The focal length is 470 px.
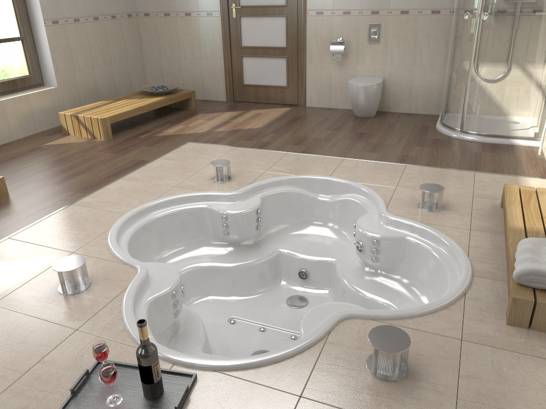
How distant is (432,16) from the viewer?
15.6 feet

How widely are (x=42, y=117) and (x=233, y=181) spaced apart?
265cm

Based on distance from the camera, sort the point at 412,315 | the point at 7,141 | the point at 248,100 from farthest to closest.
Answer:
the point at 248,100 > the point at 7,141 > the point at 412,315

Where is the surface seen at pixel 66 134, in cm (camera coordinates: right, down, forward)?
(-210, -71, 480)

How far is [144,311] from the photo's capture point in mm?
2178

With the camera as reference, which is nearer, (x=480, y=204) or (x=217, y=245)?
(x=480, y=204)

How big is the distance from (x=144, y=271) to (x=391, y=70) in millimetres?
3808

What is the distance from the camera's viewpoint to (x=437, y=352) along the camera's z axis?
5.95 feet

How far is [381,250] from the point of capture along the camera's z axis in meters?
2.81

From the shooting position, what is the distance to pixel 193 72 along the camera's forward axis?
606 cm

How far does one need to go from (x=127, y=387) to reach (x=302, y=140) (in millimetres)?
3095

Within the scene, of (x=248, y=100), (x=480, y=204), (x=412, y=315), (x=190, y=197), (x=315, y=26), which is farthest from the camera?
(x=248, y=100)

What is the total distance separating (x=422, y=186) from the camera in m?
2.98

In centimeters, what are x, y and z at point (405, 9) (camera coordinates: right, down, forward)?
(135, -200, 483)

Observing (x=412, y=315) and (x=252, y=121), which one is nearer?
(x=412, y=315)

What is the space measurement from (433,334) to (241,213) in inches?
61.8

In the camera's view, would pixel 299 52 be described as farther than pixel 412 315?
Yes

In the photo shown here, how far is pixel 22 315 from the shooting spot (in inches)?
82.4

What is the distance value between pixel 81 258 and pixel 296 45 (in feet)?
13.0

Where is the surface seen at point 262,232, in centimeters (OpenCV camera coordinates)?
(-8, 20, 345)

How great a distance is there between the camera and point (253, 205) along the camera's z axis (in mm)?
3210

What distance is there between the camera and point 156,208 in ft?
10.3

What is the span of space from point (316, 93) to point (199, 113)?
1388mm
